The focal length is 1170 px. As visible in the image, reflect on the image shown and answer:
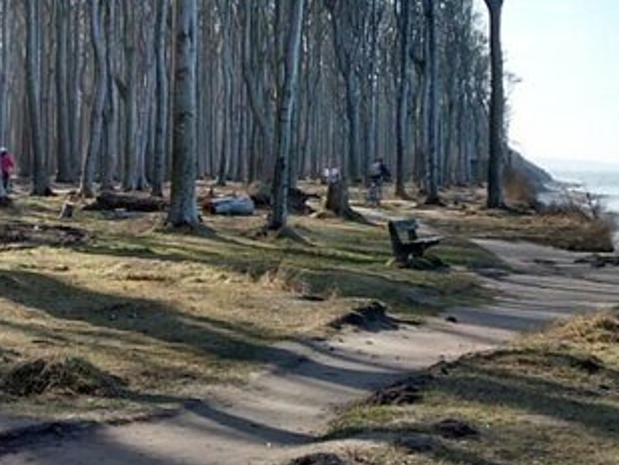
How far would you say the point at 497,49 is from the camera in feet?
117

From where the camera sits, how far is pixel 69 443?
6587 mm

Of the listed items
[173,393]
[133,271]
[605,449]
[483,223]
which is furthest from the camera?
[483,223]

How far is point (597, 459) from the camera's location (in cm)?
627

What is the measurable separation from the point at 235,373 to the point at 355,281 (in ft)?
21.2

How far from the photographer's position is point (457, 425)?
686 cm

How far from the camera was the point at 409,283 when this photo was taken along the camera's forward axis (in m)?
15.6

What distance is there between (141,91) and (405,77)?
371 inches

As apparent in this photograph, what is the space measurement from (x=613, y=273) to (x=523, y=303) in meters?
4.84

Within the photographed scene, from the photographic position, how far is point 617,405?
25.6ft

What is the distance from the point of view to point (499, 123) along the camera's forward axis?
35255 mm

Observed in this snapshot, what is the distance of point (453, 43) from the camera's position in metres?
61.9

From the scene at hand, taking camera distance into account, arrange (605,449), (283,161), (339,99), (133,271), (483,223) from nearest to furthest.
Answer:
(605,449), (133,271), (283,161), (483,223), (339,99)

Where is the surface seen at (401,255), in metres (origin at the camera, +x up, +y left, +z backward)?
(-0.36, -1.43, -18.23)

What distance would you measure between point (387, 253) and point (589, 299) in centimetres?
542

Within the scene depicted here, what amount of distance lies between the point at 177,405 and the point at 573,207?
27.8 meters

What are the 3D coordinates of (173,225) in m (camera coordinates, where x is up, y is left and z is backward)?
(0.13, 2.41, -20.87)

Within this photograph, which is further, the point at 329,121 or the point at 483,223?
the point at 329,121

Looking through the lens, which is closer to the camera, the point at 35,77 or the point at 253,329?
the point at 253,329

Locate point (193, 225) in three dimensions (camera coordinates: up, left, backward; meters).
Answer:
(0.13, 2.06, -20.90)

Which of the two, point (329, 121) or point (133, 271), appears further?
point (329, 121)

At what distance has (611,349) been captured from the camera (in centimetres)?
1038

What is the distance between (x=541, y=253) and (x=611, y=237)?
5708 millimetres
